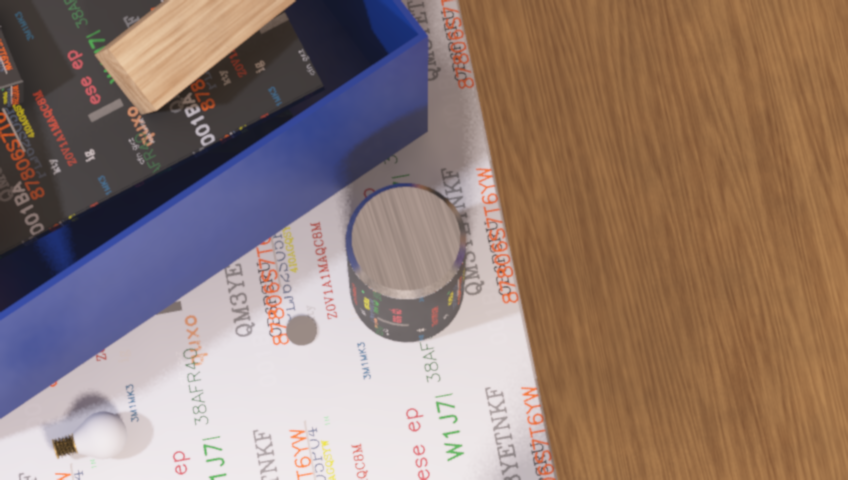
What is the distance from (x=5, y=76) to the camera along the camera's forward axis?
5.325 ft

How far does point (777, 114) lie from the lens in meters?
2.580

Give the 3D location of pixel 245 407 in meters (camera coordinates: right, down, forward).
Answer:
(-0.114, 0.107, 1.709)

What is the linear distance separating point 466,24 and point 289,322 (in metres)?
0.931

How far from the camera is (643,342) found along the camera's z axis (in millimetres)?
2512

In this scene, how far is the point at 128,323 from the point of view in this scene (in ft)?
5.600

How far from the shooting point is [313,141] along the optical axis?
64.32 inches

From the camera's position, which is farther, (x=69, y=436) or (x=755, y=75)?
(x=755, y=75)

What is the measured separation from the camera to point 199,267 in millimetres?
1702

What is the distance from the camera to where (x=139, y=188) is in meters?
1.750

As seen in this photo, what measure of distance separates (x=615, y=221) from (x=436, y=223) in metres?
0.934

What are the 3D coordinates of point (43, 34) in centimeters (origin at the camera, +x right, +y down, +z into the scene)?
(-23.7, -12.8, 166.7)

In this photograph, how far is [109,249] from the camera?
156.5 centimetres

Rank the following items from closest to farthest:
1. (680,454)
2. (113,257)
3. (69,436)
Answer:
(113,257) → (69,436) → (680,454)

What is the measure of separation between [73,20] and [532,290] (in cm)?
93.6

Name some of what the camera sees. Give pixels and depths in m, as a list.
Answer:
- bulb [94, 437]: 1.674 m

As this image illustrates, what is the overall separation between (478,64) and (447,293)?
3.188ft

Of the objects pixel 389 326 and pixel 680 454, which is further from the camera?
pixel 680 454
